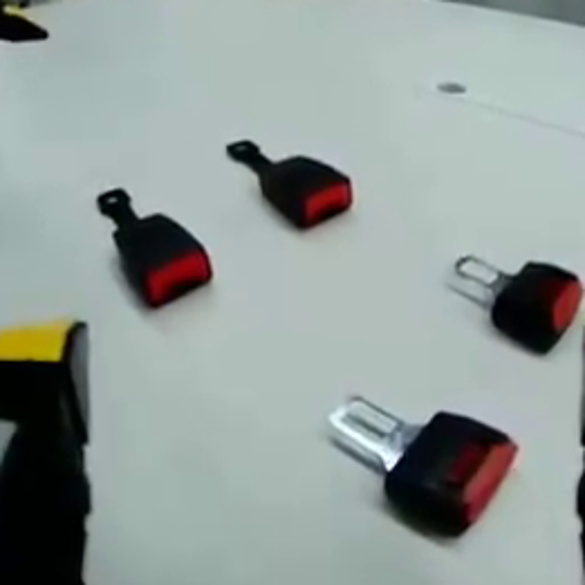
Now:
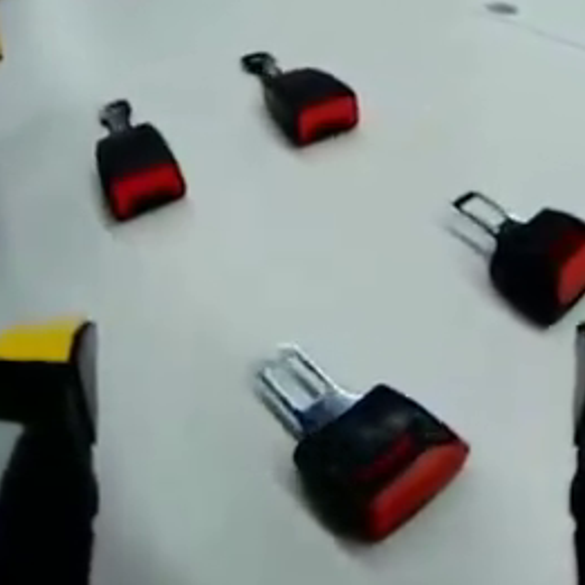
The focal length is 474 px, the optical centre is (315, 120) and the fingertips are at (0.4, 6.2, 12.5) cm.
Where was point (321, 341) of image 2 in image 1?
[371, 389]
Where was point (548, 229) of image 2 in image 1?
[534, 278]
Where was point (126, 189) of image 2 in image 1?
[159, 278]
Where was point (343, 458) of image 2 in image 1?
[427, 470]
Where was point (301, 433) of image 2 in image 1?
[376, 463]
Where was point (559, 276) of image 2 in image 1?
[551, 313]
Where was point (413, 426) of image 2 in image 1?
[477, 436]
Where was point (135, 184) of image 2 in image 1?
[167, 273]
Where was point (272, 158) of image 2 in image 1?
[280, 239]
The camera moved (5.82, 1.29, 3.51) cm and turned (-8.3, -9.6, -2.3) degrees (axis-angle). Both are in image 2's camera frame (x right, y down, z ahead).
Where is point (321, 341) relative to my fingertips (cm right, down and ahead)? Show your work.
Same point in image 1: (371, 389)
Lens distortion: noticeable, but triangulation still works here
Corrected for the turn = (371, 389) rotated by (8.3, 9.6, 2.3) degrees = (438, 315)
Disparity in x = 438 - 321 = 117 px
Pixels from centre = 438 - 315 = 123 px
Depth = (focal length · move right - pixels from centre · move ahead) / disparity = (474 · 5.82 - 123 · 3.51) / 117 = (2758.68 - 431.73) / 117 = 2326.95 / 117 = 19.9 cm
Right of the camera ≈ 0.3 cm
Down from the camera ≈ 10.1 cm
From the fingertips = (right, down, depth) - fingertips = (0.3, 10.1, 19.9) - (0.4, 6.2, 12.5) = (-0.1, 3.9, 7.4) cm
If I closed now, would that point be between the fingertips? no
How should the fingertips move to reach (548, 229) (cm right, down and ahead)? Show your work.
Same point in image 1: (534, 278)
Lens distortion: too large to triangulate
Depth ≈ 19.9 cm
Right of the camera ≈ 10.9 cm
Down from the camera ≈ 5.1 cm
From the fingertips = (right, down, depth) - fingertips = (10.9, 5.1, 19.9) - (0.4, 6.2, 12.5) = (10.5, -1.1, 7.4) cm
If I closed now, would that point be between the fingertips? no
